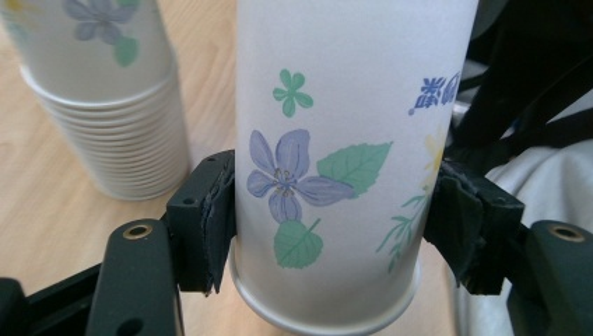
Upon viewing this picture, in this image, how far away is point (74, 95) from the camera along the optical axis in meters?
0.142

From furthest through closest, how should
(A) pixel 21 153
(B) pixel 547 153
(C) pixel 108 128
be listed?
(B) pixel 547 153 > (A) pixel 21 153 > (C) pixel 108 128

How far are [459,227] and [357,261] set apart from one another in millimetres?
29

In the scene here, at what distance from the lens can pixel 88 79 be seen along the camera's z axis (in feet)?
0.446

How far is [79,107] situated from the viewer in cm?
14.5

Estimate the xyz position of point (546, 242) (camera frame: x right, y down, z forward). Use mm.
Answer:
(51, 15, 62)

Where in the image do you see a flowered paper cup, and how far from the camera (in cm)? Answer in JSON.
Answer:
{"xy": [336, 160], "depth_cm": 6.6}

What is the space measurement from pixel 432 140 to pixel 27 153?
280mm

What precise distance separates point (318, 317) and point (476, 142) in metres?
0.323

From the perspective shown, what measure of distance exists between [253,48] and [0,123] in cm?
27.8

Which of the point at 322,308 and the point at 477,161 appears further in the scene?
the point at 477,161

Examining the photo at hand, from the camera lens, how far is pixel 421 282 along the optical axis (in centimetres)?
22.6

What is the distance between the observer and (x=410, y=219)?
76 mm

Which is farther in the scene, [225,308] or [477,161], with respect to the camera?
[477,161]

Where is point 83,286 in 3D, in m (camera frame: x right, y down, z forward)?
(-0.044, 0.025, 0.063)

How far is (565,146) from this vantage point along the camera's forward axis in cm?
29.0

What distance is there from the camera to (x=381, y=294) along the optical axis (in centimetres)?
8.1

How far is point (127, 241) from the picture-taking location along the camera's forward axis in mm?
64
